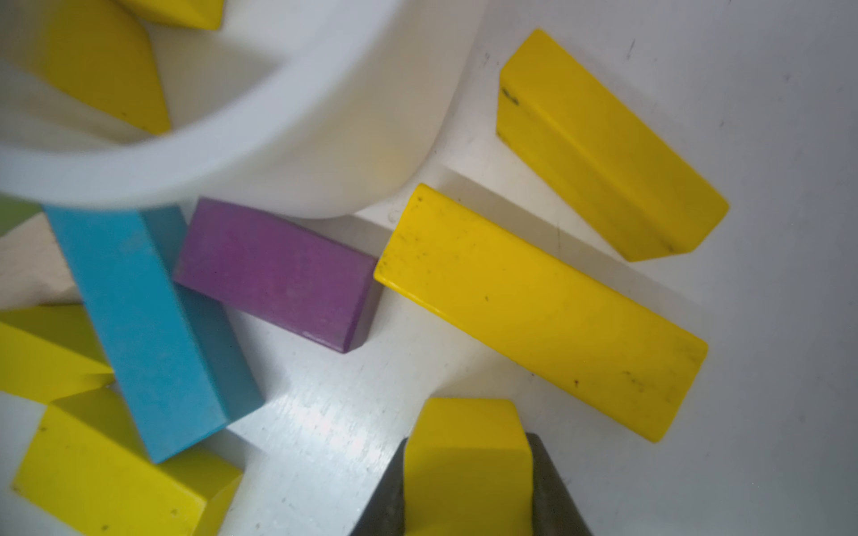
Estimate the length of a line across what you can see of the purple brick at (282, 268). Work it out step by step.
True span ≈ 2.9 cm
Opposite edges: (261, 319), (300, 226)
Span in the image = √((300 - 261)² + (319 - 226)²) = 101 px
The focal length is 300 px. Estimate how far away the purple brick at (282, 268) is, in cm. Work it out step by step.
Distance = focal length × true span / span in the image = 300 × 2.9 / 101 = 8.6 cm
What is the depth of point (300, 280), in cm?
9.3
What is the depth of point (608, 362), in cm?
8.7
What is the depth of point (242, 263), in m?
0.092
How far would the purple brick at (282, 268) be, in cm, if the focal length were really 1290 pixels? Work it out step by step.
Distance = focal length × true span / span in the image = 1290 × 2.9 / 101 = 37.0 cm
